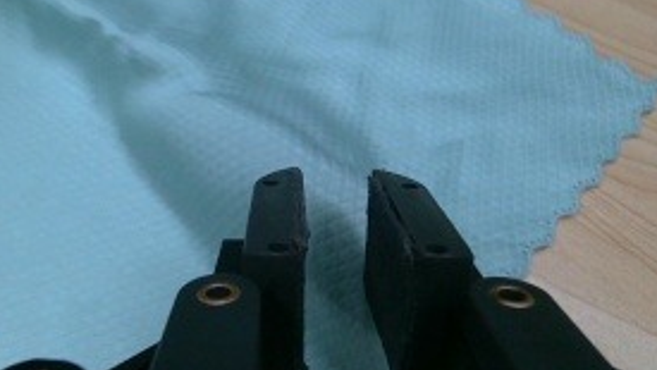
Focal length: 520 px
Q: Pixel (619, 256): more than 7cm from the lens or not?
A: Yep.
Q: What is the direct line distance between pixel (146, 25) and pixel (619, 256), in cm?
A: Roughly 16.4cm.
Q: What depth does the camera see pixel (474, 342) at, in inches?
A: Roughly 2.7in.
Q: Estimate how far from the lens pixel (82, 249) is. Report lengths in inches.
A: Roughly 5.2in.
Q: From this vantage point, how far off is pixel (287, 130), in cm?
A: Roughly 15.8cm.
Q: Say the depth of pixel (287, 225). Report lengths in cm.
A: Roughly 8.1cm.
